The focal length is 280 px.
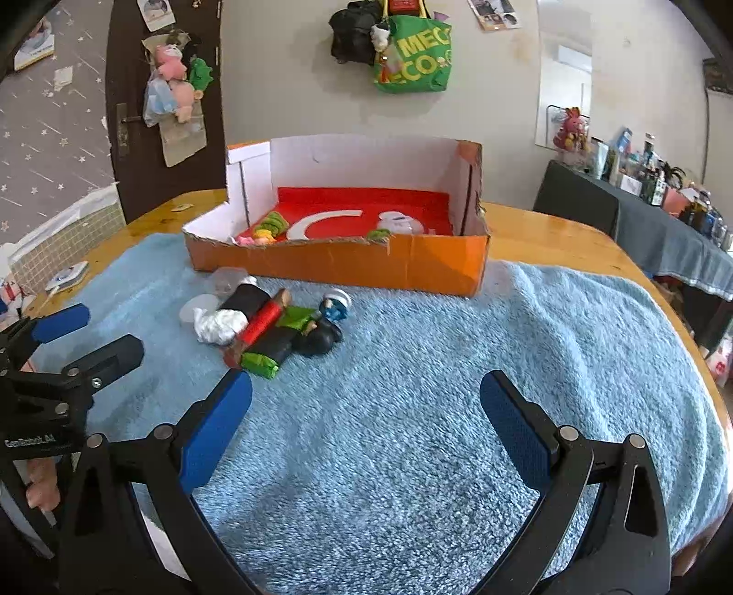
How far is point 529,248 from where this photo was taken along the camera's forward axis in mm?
307

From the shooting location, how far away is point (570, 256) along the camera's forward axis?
294mm

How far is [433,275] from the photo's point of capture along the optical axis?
0.204 metres

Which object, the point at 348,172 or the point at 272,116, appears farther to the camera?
the point at 272,116

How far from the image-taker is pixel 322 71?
3.526ft

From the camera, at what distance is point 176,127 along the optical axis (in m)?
1.003

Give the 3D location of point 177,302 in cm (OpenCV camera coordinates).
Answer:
(-16.6, 0.9, 21.3)

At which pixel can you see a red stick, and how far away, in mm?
(260, 322), 178 mm

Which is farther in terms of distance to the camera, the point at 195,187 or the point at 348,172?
the point at 195,187

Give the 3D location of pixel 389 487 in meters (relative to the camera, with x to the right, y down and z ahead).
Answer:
(0.011, 0.086, 0.103)

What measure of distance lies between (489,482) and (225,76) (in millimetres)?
1947

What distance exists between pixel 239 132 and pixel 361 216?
1517 mm

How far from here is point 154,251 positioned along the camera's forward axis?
0.301 meters

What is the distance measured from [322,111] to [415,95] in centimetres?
47.0

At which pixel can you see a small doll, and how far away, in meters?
(262, 236), 0.261 meters

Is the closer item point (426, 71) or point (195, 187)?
point (426, 71)

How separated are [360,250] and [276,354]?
8.9 centimetres

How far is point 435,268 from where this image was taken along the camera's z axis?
0.199 metres

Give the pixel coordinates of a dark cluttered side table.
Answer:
[664,219]

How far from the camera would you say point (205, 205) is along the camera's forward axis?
0.472 metres
